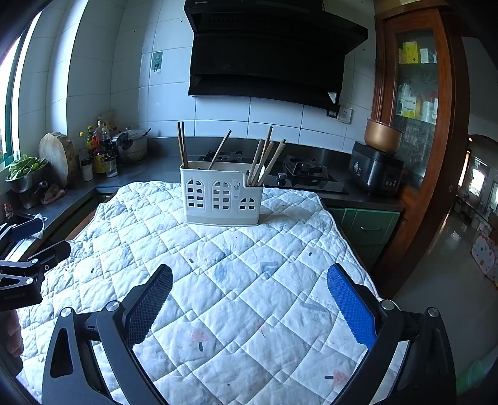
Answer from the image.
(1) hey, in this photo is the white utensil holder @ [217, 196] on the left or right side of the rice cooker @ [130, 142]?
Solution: right
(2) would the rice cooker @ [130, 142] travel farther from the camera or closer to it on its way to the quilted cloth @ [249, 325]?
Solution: closer
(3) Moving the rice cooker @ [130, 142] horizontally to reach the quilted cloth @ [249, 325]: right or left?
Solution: right
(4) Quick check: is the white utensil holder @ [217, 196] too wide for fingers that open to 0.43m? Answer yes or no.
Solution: No
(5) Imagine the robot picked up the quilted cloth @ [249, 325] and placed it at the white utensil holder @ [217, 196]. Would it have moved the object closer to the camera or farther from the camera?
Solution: farther
